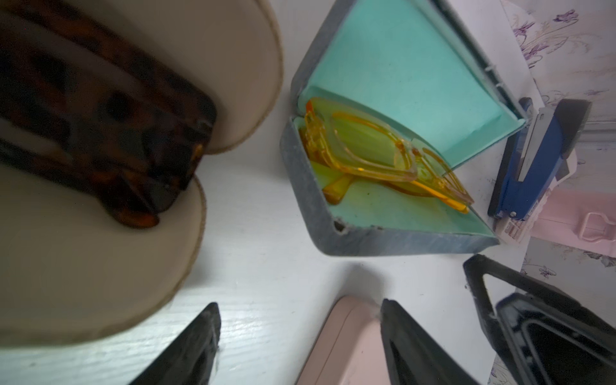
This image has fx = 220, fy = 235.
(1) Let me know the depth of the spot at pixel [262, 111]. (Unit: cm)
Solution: About 7.2 cm
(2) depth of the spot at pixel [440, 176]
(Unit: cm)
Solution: About 15.4 cm
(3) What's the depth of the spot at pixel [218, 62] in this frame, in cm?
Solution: About 6.4 cm
